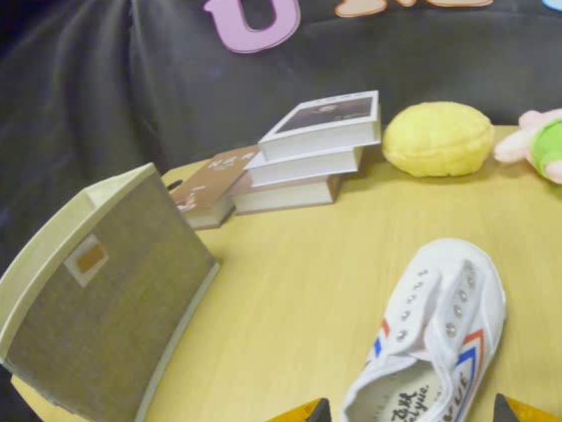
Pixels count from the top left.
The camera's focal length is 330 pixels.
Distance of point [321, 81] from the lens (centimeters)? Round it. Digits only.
85
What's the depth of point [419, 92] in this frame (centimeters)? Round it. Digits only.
75
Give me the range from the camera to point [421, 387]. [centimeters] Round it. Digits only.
17
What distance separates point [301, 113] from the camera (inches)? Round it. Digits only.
24
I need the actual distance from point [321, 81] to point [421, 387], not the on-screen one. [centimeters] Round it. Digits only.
87
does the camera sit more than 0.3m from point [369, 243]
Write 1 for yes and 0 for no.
1
